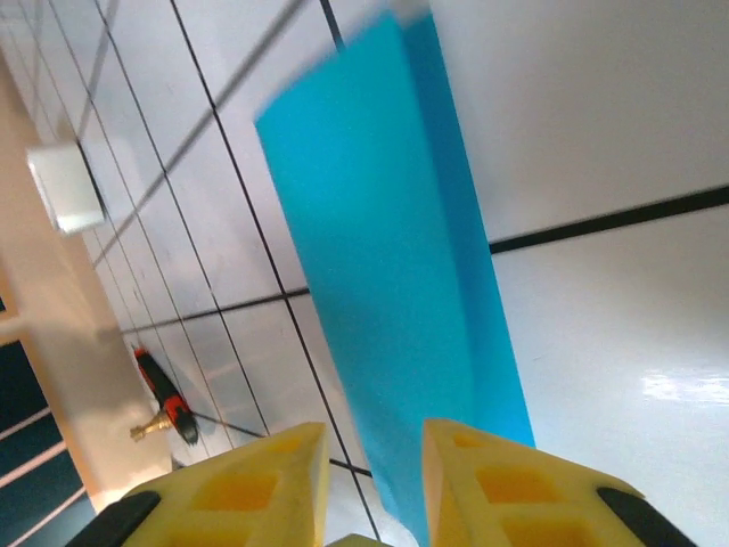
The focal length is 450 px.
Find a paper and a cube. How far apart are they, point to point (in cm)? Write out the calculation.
Paper: pixel (387, 286), depth ≈ 16.0 cm
Cube: pixel (67, 188), depth ≈ 44.0 cm
Gap across the image ≈ 31.5 cm
Depth gap = 44.0 − 16.0 = 28.0 cm
Total distance = √(gap across the image² + depth gap²) = √(31.5² + 28.0²) = 42.1 cm
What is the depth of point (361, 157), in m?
0.148
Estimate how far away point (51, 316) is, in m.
0.641
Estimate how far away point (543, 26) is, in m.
0.101
